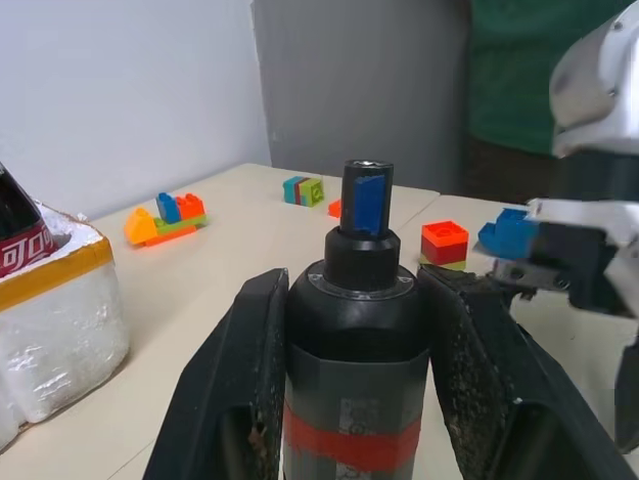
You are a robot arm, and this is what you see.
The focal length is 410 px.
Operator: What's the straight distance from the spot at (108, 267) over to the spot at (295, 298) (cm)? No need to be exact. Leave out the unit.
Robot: 21
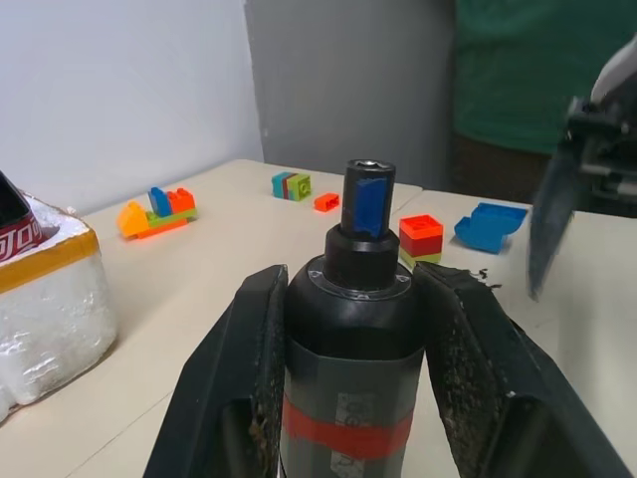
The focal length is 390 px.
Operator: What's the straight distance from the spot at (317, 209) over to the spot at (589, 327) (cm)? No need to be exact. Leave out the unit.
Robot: 33
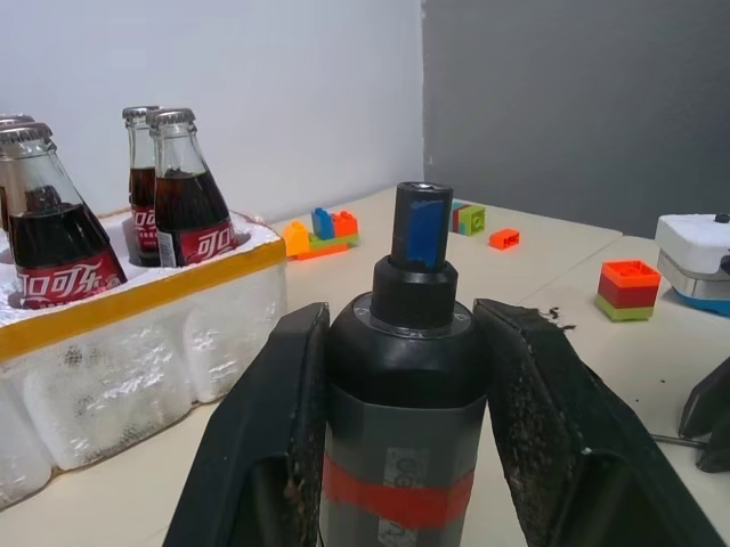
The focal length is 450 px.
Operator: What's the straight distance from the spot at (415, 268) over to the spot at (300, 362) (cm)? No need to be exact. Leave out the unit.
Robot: 3
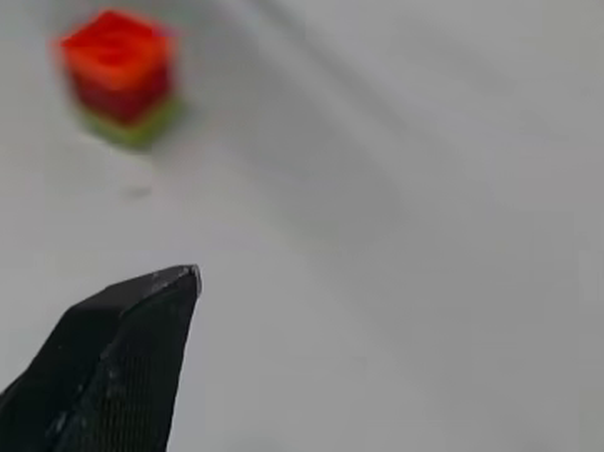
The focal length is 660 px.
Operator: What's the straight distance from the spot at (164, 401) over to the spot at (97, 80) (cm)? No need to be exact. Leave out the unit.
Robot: 18
